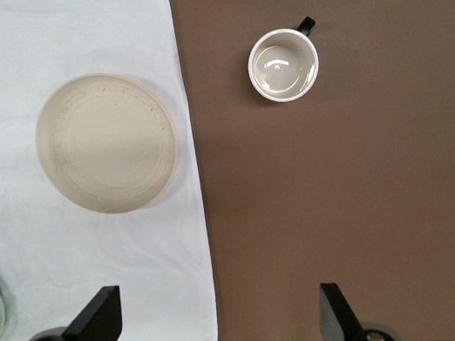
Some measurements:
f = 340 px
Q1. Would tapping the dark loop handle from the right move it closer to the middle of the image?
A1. yes

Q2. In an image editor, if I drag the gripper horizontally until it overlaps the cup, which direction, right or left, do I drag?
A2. right

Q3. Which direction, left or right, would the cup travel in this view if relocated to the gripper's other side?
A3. left

